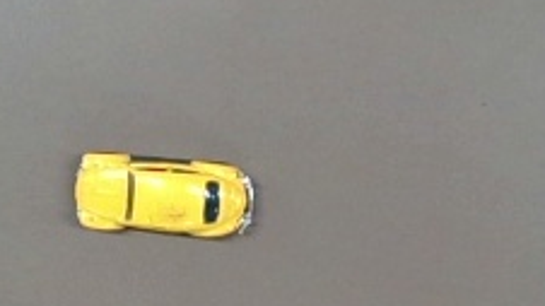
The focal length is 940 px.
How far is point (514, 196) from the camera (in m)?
0.591
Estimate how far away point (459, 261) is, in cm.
59.6
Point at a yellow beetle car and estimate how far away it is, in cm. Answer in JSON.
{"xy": [129, 191], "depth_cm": 55.9}
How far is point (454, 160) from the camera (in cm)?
59.0
